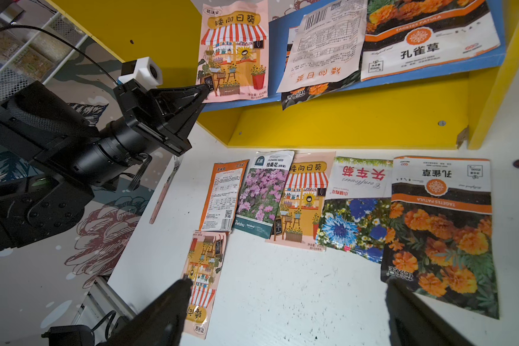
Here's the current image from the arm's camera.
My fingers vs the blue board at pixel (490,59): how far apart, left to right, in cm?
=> 17.8 cm to the right
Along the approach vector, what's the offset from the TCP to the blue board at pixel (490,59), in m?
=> 0.136 m
